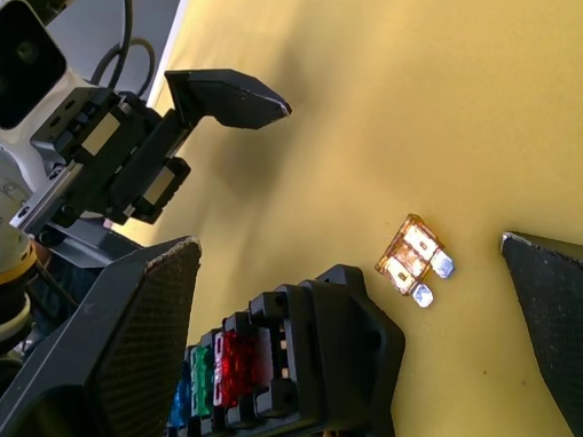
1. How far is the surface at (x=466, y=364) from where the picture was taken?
I'd say 0.100 m.
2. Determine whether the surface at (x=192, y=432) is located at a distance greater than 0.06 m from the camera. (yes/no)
yes
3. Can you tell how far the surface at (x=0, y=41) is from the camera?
Around 0.163 m.
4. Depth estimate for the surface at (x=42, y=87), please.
0.181 m.
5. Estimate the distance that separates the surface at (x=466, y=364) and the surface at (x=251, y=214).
roughly 0.129 m
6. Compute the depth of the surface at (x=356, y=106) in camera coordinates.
The depth is 0.156 m.
